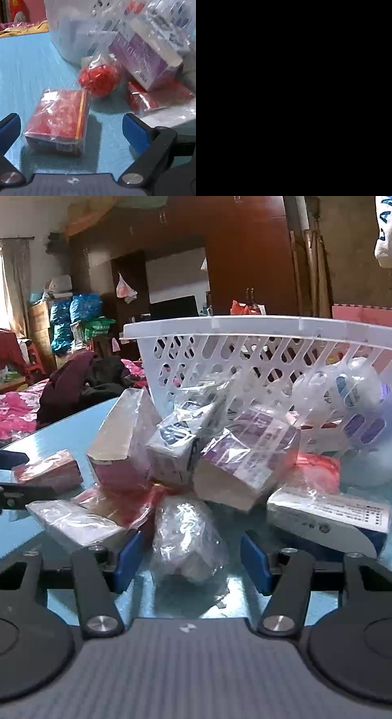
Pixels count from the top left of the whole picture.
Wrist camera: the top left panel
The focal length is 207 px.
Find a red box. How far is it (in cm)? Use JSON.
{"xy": [56, 123], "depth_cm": 13.9}
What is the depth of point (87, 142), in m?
0.165
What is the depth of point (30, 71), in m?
0.271
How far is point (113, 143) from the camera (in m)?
0.164
